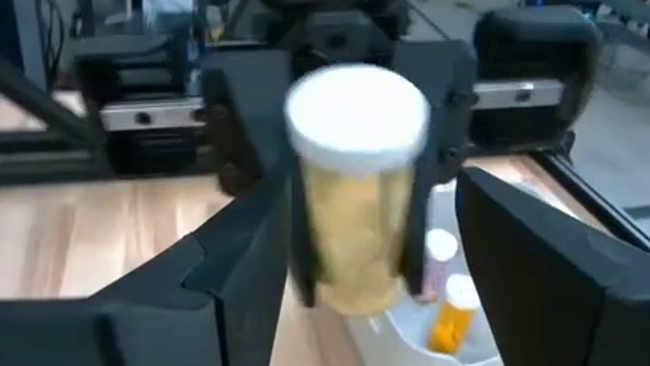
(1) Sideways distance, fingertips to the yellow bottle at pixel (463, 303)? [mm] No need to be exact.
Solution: Right 78 mm
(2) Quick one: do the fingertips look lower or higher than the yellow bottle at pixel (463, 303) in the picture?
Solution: Higher
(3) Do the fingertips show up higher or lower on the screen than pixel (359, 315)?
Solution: Higher
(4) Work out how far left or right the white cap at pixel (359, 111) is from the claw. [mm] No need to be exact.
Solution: Left 5 mm
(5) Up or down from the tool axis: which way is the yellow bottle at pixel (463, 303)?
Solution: Down
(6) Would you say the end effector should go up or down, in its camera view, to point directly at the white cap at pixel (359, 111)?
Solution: Up
